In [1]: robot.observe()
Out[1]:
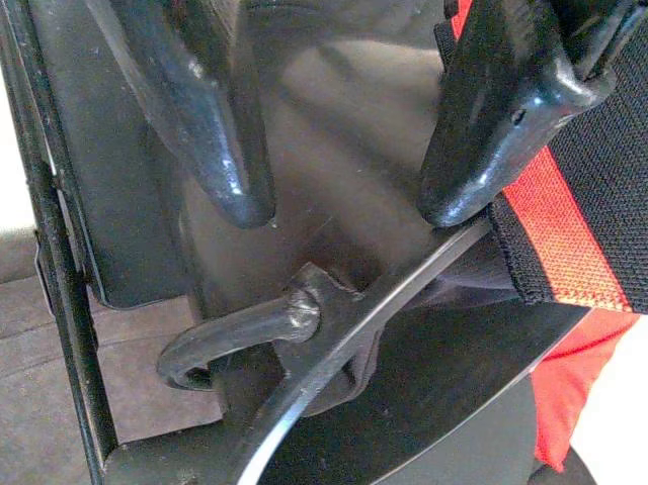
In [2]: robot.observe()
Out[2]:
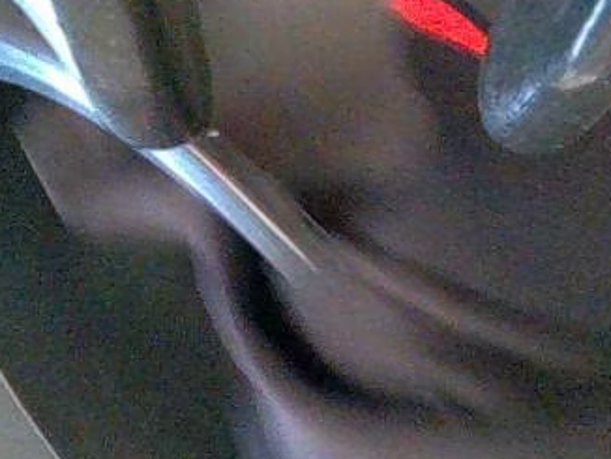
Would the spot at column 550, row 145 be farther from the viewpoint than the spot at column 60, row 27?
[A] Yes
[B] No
A
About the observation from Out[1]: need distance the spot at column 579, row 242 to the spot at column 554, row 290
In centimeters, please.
1.2 centimetres.
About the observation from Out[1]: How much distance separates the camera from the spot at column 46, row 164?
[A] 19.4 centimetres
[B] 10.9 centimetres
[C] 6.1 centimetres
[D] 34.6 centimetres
D
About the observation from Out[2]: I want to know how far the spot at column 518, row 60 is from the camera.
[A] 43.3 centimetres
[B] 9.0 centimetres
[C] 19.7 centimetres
B
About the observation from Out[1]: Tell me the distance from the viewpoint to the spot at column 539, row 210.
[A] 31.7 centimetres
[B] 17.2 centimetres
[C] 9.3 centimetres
C
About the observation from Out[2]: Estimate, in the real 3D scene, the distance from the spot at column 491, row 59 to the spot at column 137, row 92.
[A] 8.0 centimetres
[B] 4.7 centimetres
B
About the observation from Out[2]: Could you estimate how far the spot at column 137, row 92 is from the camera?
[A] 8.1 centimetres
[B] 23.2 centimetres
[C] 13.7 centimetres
A
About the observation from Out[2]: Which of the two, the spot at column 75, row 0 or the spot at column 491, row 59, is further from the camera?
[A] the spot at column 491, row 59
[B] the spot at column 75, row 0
A
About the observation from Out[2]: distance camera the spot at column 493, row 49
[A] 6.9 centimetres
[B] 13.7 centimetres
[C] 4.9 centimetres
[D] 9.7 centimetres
D
